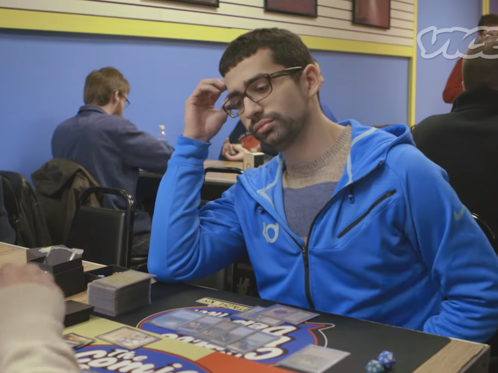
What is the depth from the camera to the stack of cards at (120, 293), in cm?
129.8
